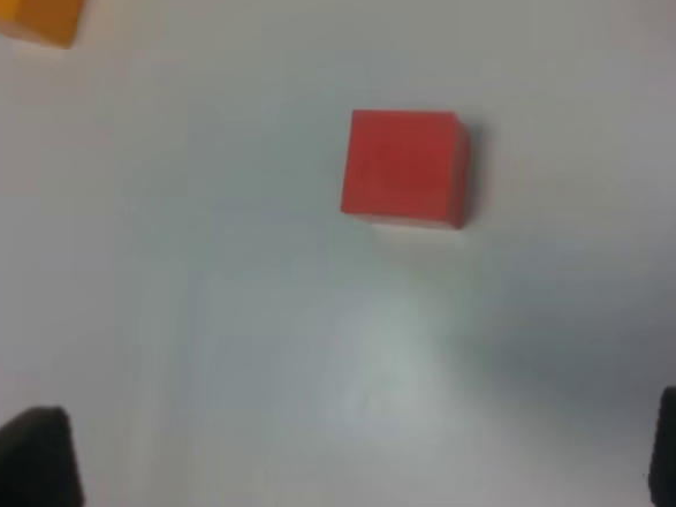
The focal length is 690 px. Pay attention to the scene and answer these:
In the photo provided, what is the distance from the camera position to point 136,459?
1.034 feet

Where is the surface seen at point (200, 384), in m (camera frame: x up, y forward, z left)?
(-0.058, 0.307, 0.061)

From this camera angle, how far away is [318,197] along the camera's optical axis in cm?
29.9

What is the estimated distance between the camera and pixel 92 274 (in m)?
0.33

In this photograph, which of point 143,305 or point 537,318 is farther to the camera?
point 143,305

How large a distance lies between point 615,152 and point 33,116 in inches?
10.94

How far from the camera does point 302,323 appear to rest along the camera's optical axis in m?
0.29

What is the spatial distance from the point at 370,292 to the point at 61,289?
6.19 inches

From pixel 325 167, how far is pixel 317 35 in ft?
0.20

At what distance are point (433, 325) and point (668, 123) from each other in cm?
11.5

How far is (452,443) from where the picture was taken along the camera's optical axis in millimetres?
270

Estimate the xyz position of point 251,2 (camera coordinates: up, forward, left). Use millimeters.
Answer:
(116, 323, 40)

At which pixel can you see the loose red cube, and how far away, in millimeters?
(405, 166), 259 millimeters

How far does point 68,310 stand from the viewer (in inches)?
13.25

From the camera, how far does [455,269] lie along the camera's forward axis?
277 mm

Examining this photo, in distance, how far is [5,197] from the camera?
35.8cm

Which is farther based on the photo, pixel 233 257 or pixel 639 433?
pixel 233 257

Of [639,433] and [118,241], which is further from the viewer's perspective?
[118,241]
